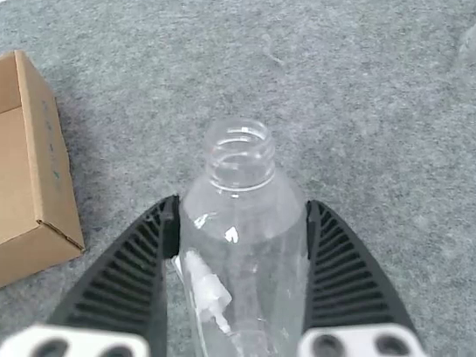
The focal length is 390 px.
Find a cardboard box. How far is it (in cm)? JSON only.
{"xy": [24, 230], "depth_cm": 23.1}
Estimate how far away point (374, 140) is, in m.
0.34
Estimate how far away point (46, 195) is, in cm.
25.3
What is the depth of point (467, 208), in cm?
29.3
